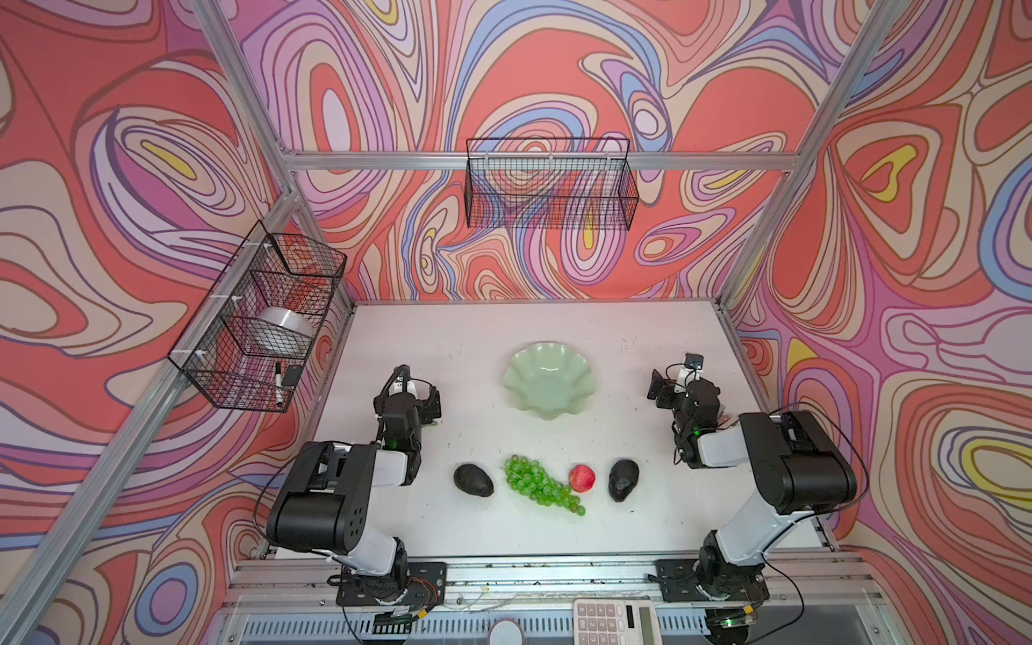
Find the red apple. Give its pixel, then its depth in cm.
(581, 477), 83.4 cm
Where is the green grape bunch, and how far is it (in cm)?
(525, 475), 82.8 cm
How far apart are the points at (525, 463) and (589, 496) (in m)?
0.154
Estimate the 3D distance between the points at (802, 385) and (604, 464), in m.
0.516
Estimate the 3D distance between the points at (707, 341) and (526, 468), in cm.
66.4
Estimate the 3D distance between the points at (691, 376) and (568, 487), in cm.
35.2
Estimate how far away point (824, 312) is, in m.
0.872
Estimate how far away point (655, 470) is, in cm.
89.8
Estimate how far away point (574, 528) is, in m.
0.826
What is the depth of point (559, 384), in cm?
104.4
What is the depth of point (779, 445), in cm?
51.5
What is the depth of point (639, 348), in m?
1.128
